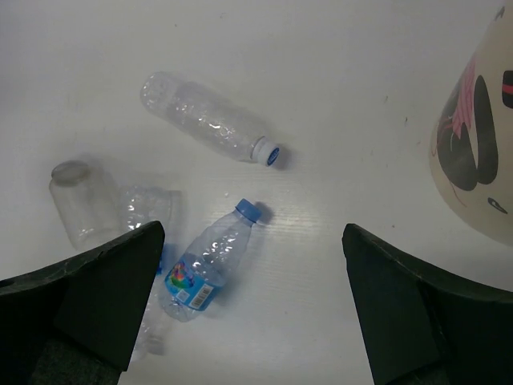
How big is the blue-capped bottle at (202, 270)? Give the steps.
Real span ~ 16.1 cm
Endpoints: (168, 315), (253, 204)
Apparent span = sqrt((253 - 168)**2 + (315 - 204)**2) = 140 px
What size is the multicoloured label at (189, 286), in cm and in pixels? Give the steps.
Real span ~ 5.8 cm
Endpoints: (170, 271), (209, 302)
Apparent span = sqrt((209 - 170)**2 + (302 - 271)**2) = 50 px
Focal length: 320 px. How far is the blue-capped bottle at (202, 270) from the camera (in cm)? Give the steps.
Distance from the camera = focal length * real span / apparent span = 320 * 16.1 / 140 = 36.8 cm
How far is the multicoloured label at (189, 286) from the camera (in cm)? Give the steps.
Distance from the camera = focal length * real span / apparent span = 320 * 5.8 / 50 = 37.1 cm
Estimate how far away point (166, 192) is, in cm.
45.9
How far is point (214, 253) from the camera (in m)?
0.369
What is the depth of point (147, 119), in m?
0.489
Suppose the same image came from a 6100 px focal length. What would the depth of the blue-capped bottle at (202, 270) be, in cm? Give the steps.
Distance from the camera = focal length * real span / apparent span = 6100 * 16.1 / 140 = 701.5 cm
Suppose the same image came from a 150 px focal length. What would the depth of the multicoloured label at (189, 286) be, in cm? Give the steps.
Distance from the camera = focal length * real span / apparent span = 150 * 5.8 / 50 = 17.4 cm
